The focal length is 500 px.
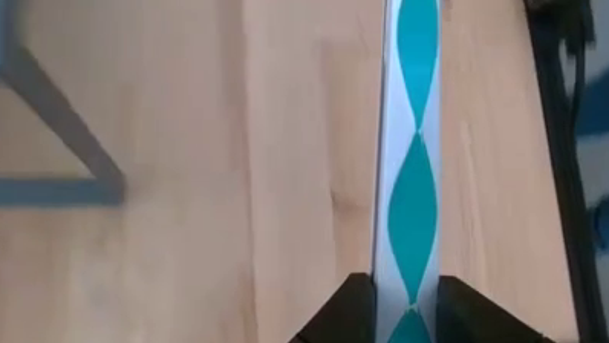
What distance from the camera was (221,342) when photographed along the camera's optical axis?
0.262 metres

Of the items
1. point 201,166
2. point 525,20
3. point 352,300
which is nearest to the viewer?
point 352,300

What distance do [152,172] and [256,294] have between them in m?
0.088

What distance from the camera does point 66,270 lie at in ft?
0.869

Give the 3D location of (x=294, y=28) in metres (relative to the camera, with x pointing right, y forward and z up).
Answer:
(-0.005, 0.320, 0.088)

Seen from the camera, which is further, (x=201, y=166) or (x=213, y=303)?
(x=201, y=166)

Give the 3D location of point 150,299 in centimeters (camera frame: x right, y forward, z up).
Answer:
(-8.0, 26.5, -6.7)

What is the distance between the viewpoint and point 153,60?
0.303m

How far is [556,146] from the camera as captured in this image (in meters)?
0.318

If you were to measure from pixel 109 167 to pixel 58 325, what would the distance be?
0.275 feet

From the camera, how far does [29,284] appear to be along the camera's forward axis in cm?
26.1

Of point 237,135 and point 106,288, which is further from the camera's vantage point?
point 237,135

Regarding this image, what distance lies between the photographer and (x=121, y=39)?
30.4 cm

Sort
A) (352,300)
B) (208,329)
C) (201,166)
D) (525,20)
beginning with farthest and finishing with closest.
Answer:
(525,20), (201,166), (208,329), (352,300)

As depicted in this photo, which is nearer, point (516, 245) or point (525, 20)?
point (516, 245)

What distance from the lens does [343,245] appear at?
284mm

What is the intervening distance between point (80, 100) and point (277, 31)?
120 millimetres

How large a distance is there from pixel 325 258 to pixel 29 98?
0.168 m

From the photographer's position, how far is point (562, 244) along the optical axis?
0.987ft

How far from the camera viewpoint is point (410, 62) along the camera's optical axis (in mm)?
99

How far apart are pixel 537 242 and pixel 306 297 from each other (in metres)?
0.152

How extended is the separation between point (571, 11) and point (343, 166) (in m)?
0.180

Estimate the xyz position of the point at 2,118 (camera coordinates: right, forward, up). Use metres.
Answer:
(-0.159, 0.284, 0.027)
